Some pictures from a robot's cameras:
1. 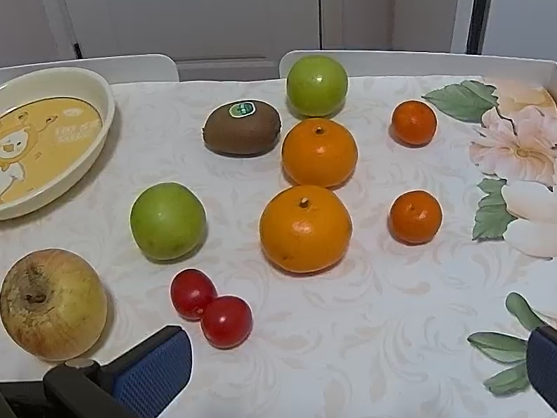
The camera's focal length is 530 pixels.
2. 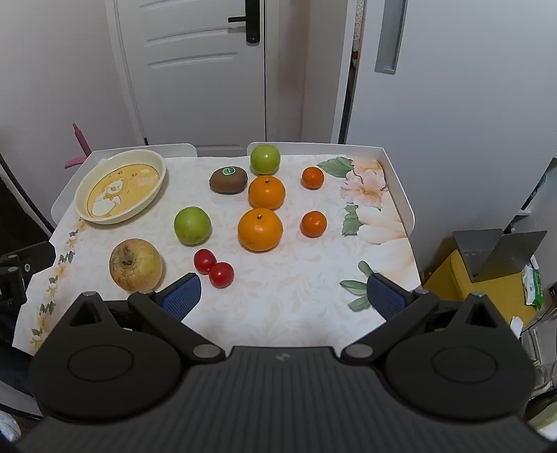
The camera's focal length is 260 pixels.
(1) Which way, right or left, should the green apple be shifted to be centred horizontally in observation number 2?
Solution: Right.
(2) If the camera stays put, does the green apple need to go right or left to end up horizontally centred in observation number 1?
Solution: Right.
